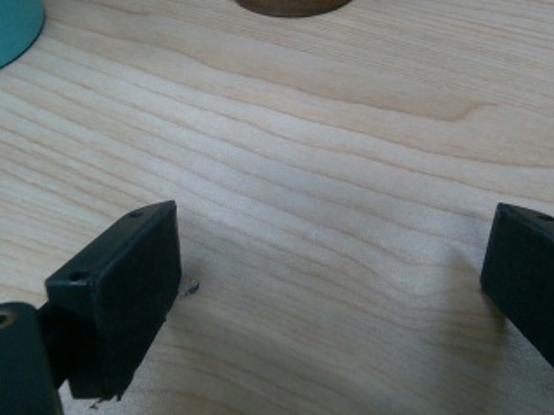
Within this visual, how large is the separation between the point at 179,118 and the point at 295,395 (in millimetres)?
93

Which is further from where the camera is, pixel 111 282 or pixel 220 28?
pixel 220 28

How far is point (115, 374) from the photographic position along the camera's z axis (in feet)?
0.213

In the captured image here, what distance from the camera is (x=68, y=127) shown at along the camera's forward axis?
0.425 feet

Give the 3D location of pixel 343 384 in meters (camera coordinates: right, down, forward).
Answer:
(0.016, 0.043, 0.089)

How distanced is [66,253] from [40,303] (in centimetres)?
1.4

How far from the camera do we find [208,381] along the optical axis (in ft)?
0.300

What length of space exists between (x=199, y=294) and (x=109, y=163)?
0.176 feet

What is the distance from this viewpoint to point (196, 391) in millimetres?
90

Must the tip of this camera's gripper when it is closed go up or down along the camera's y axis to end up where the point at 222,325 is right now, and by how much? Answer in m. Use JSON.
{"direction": "down", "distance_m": 0.024}

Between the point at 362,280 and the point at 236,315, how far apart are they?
35 mm

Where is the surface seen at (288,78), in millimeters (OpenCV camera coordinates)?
(4, -46, 135)

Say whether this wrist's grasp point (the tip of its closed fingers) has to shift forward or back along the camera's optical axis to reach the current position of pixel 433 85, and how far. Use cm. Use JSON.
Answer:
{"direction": "forward", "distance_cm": 1.9}

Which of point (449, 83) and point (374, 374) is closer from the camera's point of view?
point (374, 374)

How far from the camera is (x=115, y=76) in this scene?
0.457 feet

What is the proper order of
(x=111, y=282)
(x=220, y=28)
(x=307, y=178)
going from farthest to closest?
(x=220, y=28), (x=307, y=178), (x=111, y=282)

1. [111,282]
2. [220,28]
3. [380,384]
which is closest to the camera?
[111,282]

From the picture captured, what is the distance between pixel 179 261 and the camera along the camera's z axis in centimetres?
9.7

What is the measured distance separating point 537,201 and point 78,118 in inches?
5.92

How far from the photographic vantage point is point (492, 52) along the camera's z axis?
13.8 cm

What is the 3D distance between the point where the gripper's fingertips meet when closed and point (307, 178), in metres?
0.016

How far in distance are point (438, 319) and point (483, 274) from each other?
0.056 ft

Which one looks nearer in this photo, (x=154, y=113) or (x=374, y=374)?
(x=374, y=374)

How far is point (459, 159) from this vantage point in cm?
11.7

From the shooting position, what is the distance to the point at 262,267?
10.4 cm

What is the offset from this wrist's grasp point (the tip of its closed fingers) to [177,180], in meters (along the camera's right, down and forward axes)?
(-0.045, -0.015, 0.006)

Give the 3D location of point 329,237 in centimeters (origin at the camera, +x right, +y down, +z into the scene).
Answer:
(1.5, 0.9, 10.7)
